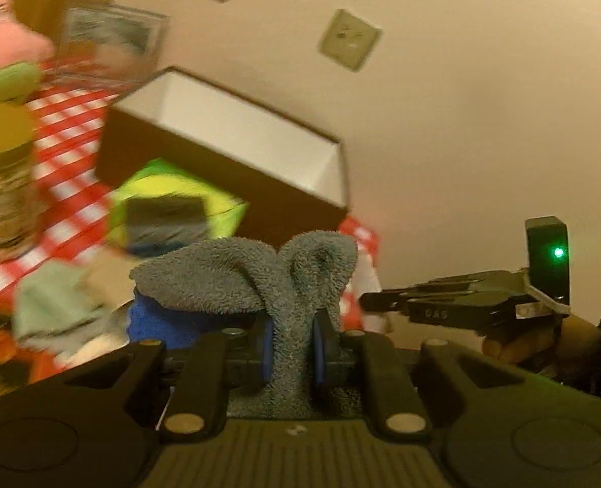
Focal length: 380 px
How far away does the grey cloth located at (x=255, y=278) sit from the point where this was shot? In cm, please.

13.1 cm

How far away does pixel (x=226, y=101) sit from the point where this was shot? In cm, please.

62.8 cm

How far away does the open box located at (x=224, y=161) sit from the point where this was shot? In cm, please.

43.9 cm

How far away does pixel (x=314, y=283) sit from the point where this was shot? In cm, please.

13.5 cm

